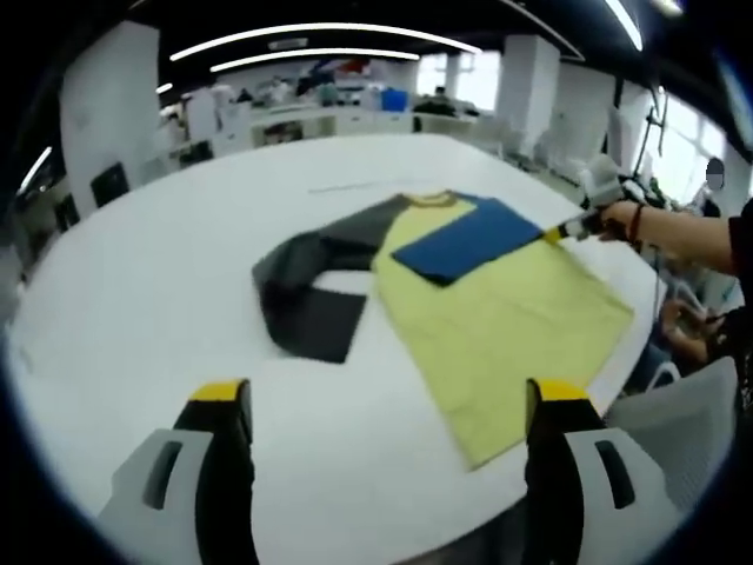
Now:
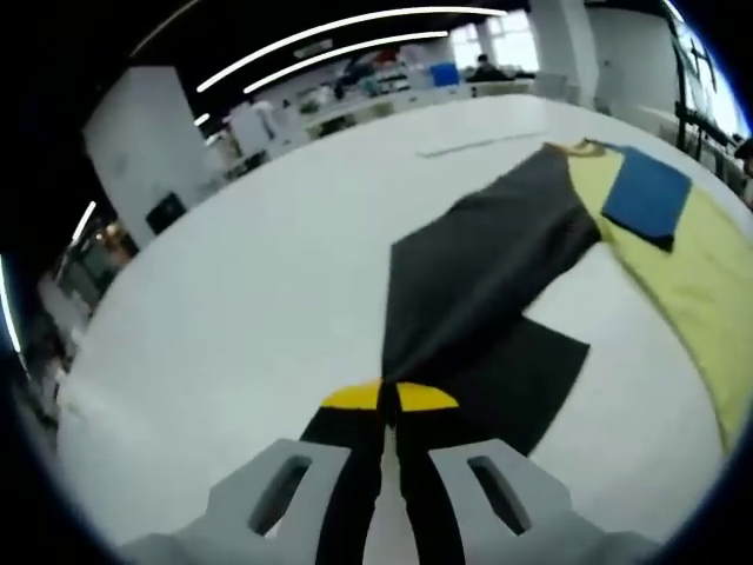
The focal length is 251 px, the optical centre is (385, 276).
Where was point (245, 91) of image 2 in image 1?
[211, 69]
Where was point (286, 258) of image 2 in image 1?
[201, 252]
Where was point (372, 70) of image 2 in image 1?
[332, 78]
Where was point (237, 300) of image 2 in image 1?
[168, 274]
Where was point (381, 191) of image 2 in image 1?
[268, 216]
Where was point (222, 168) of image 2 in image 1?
[169, 148]
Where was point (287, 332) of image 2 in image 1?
[194, 294]
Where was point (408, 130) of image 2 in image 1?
[318, 161]
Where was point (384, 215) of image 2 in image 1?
[261, 235]
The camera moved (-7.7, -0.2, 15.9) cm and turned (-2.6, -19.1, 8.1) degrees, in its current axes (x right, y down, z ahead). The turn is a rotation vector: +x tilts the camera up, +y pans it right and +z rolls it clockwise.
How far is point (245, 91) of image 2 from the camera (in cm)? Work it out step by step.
Match in image 1: (211, 69)
Lens distortion: too large to triangulate
Estimated depth: about 401.1 cm
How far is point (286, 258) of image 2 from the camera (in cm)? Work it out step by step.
Match in image 1: (201, 252)
Lens distortion: too large to triangulate
Estimated depth: about 24.8 cm
